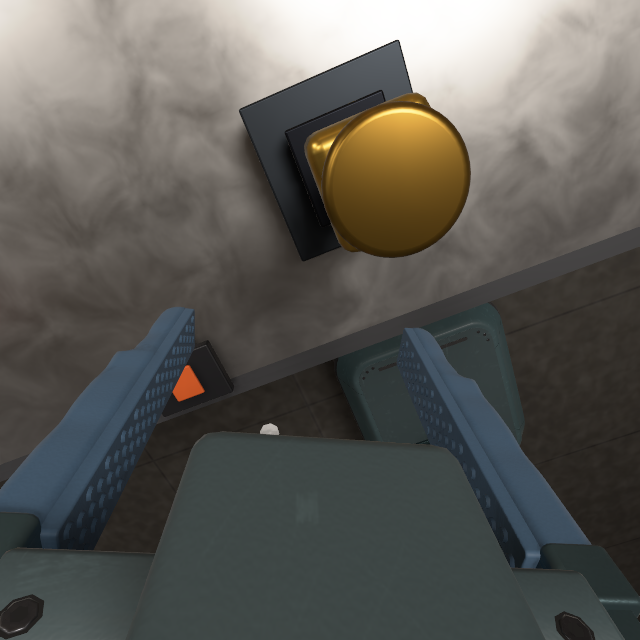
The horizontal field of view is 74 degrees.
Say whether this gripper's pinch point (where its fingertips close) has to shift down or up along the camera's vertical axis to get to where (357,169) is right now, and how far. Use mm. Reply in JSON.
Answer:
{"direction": "up", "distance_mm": 61}

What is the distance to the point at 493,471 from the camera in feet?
0.32

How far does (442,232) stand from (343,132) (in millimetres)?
53

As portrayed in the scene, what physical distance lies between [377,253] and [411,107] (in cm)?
5.2

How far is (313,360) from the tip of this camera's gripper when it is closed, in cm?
27.2

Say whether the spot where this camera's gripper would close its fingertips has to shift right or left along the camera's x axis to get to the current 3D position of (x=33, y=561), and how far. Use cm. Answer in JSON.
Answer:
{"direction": "left", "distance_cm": 2.9}

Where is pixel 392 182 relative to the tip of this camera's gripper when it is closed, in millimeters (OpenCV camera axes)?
(35, -57, -13)

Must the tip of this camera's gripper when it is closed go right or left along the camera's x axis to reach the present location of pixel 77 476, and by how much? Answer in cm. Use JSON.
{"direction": "left", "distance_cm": 3.8}

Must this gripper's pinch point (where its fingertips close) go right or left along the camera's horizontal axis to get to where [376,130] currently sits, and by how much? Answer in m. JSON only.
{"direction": "right", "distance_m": 0.028}

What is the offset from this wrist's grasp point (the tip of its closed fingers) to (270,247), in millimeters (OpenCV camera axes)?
(-37, -73, 221)

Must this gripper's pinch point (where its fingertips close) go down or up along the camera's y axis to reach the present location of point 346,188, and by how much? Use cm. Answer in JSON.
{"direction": "up", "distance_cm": 5.5}

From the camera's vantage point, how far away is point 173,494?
62.99 inches

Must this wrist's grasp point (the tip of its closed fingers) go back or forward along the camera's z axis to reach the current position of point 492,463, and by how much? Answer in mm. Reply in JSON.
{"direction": "back", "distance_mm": 70}

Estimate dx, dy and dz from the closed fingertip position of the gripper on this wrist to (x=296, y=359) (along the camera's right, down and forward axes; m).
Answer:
(-0.016, 0.034, 0.268)

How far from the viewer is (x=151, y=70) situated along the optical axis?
32.9 centimetres

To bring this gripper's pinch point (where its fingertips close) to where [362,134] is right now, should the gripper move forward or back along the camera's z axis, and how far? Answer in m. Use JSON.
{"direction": "back", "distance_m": 0.020}

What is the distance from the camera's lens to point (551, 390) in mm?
1502

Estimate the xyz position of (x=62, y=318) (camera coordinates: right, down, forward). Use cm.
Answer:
(-24.6, -0.1, 40.6)

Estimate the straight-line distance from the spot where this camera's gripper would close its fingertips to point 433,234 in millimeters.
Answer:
65

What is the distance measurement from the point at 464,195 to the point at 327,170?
52 mm
